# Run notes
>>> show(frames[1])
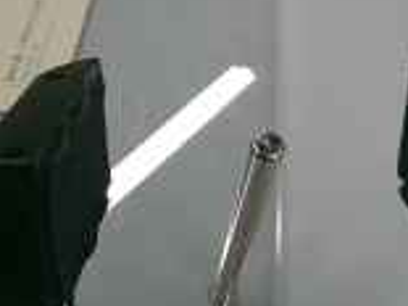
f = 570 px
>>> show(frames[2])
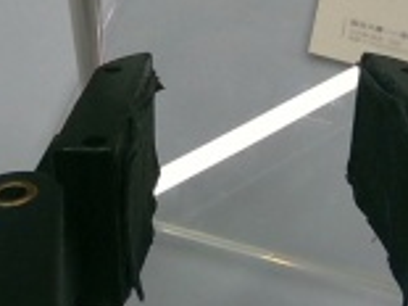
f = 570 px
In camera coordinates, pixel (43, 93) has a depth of 17.0 centimetres.
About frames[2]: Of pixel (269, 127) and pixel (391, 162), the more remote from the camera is pixel (269, 127).
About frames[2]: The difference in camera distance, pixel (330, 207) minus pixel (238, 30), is -3.1 centimetres.
